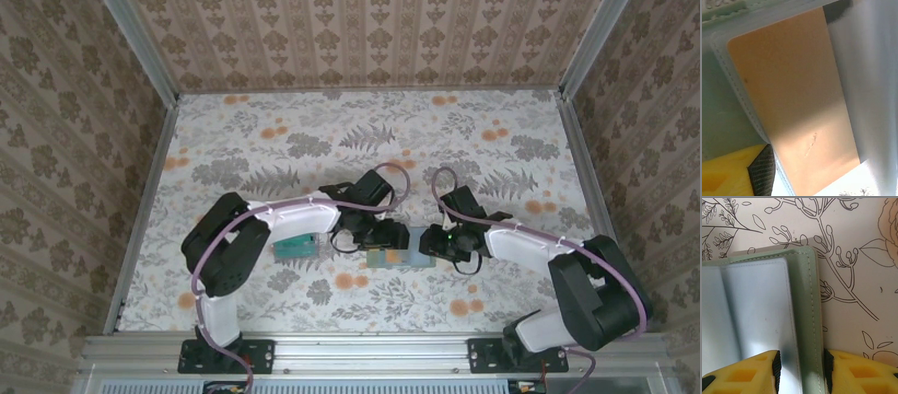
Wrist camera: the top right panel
The gap between the jaw tips and the beige credit card at <795, 93> is about 3.1 cm.
